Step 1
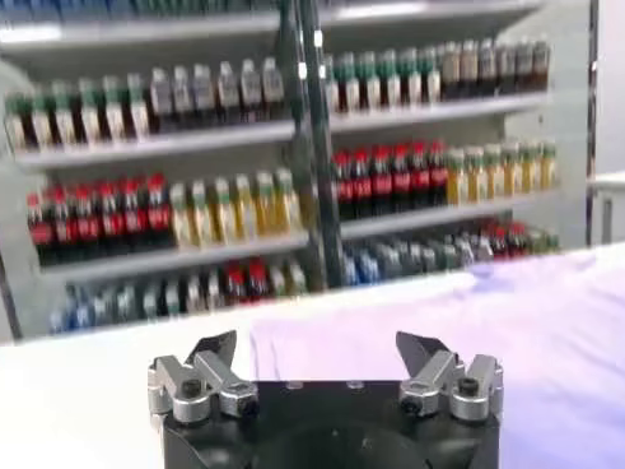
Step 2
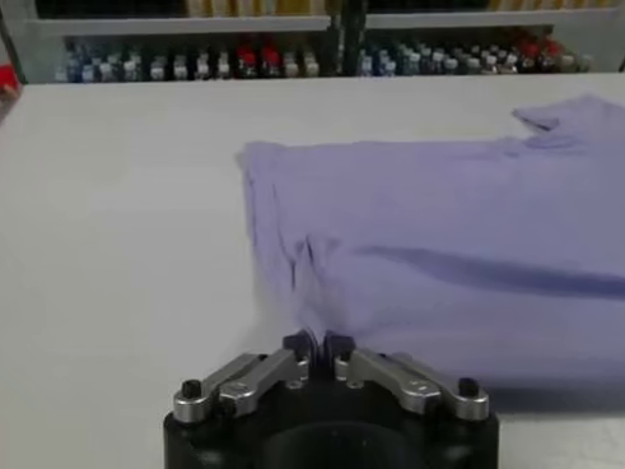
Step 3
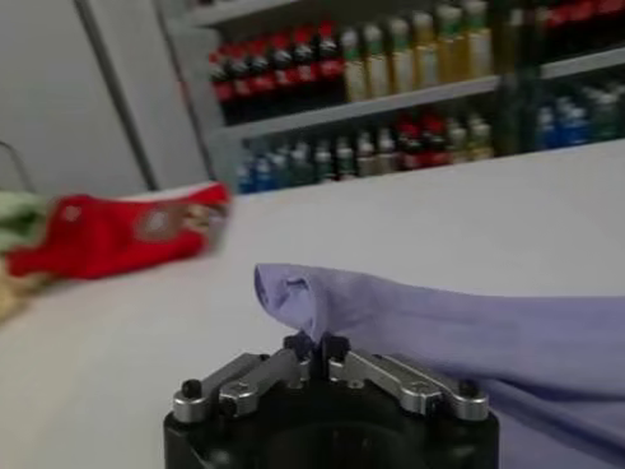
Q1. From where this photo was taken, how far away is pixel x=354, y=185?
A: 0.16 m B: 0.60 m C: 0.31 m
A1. B

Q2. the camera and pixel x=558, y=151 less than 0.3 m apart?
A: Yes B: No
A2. B

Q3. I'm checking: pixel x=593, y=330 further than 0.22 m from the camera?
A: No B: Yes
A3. B

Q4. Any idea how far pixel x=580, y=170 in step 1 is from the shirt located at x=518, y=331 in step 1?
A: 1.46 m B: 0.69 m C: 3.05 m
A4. A

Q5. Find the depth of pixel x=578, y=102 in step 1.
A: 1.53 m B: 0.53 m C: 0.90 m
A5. A

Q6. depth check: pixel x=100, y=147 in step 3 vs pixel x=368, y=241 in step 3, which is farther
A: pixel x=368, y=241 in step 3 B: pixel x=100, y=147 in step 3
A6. B

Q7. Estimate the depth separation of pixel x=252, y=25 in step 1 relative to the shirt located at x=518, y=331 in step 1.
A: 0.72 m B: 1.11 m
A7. A

